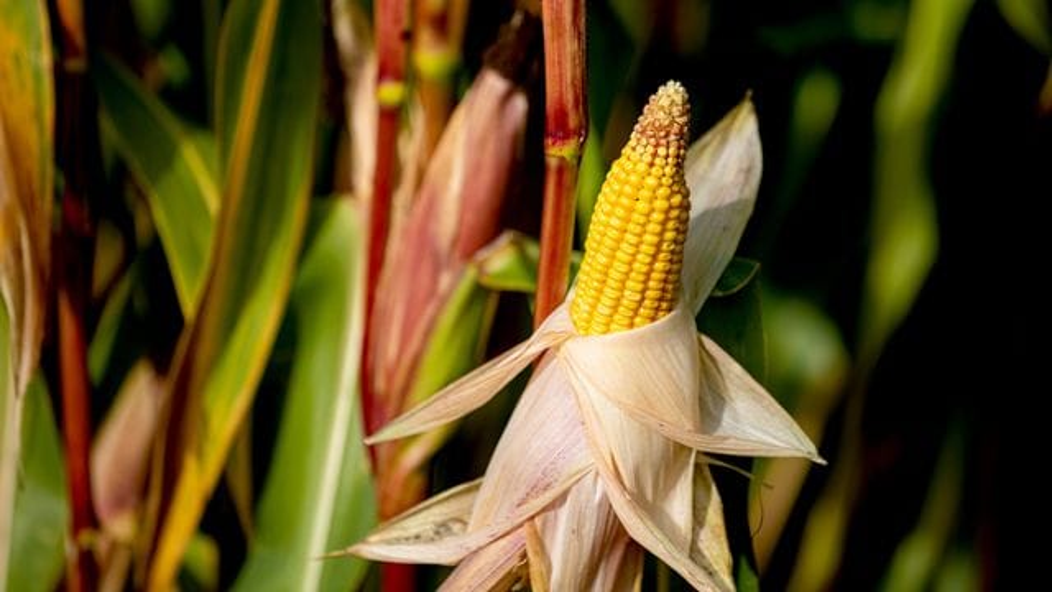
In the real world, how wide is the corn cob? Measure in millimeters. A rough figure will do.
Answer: 42
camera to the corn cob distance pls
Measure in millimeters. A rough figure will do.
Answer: 841
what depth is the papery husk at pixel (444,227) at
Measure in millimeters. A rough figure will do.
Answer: 1025
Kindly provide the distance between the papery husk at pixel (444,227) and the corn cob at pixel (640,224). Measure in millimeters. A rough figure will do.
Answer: 206
